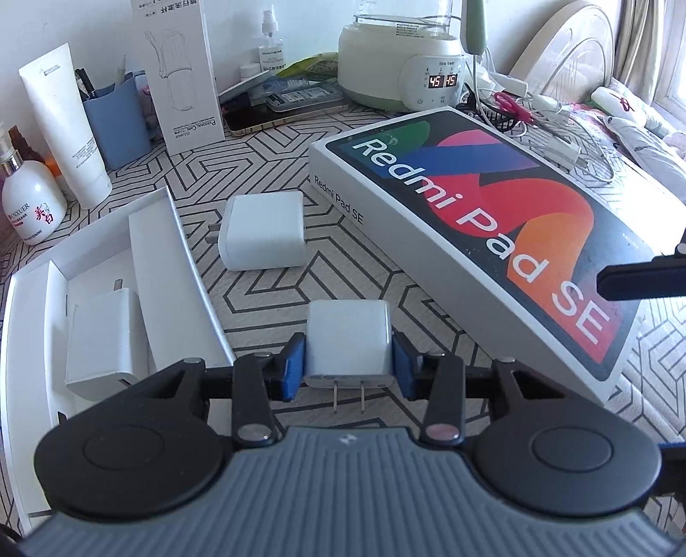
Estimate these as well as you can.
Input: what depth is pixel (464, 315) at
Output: Around 17.3 cm
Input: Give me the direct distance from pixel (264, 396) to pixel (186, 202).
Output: Around 24.0 cm
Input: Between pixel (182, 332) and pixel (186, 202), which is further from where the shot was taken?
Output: Pixel (186, 202)
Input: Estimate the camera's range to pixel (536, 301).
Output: Around 14.3 cm
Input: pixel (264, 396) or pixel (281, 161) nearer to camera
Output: Pixel (264, 396)
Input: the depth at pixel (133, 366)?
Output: Around 13.5 cm
